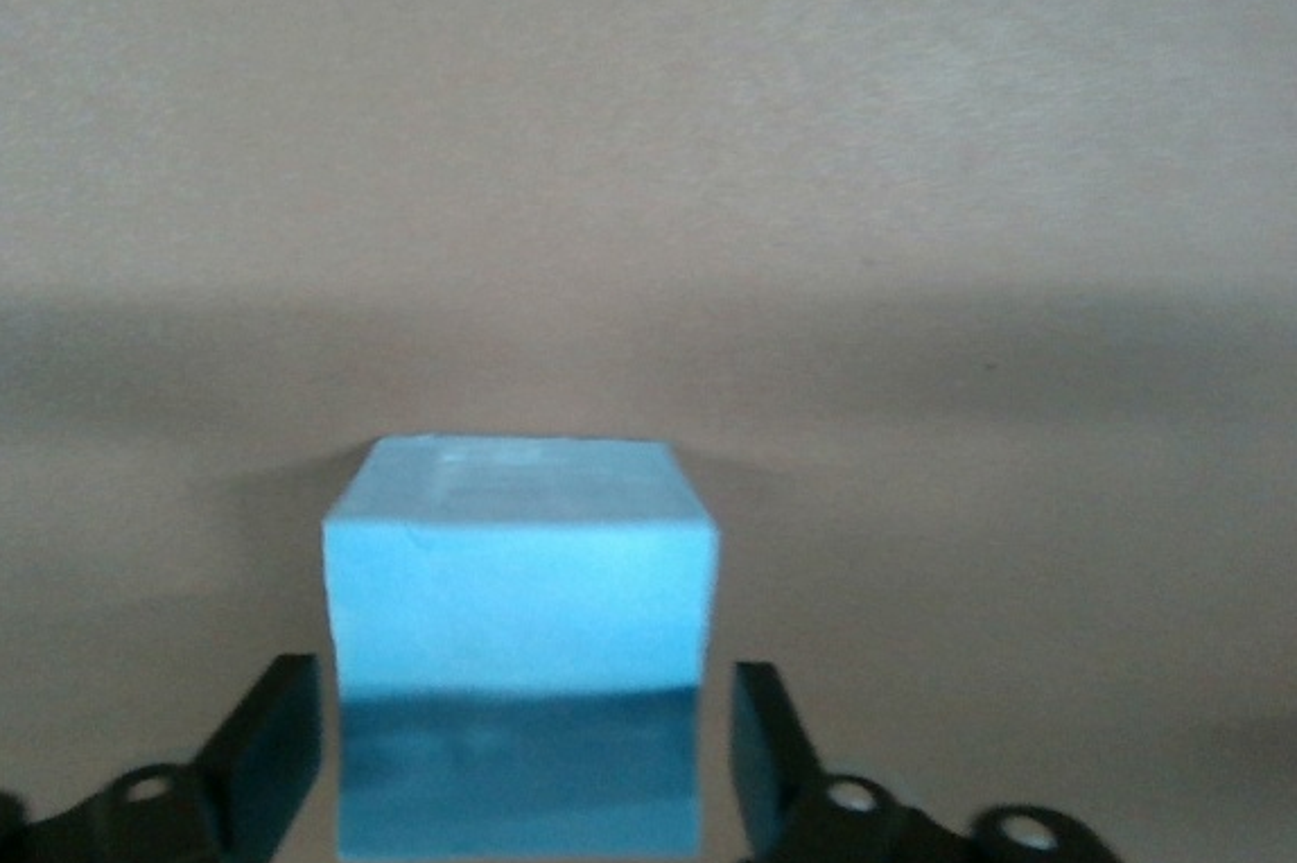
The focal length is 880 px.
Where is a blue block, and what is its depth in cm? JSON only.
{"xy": [520, 590], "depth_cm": 14.0}
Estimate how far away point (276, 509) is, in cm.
18.1
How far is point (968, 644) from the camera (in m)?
0.206
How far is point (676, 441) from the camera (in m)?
0.190
